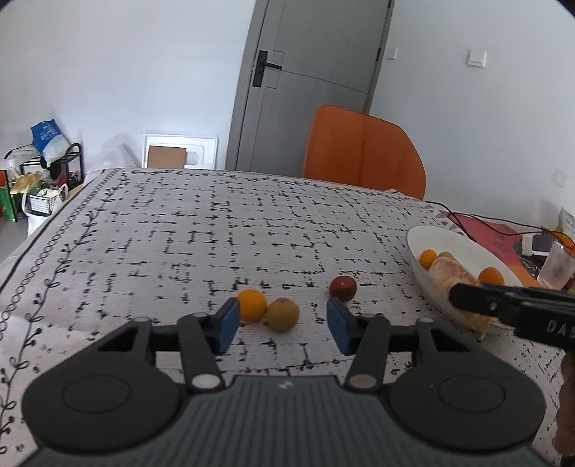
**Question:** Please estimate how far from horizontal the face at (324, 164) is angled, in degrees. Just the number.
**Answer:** 68

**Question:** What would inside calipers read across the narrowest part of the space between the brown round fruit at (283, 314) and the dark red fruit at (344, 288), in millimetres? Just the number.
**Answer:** 47

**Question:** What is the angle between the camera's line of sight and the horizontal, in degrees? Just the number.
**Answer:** 30

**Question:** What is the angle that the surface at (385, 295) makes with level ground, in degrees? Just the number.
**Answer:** 0

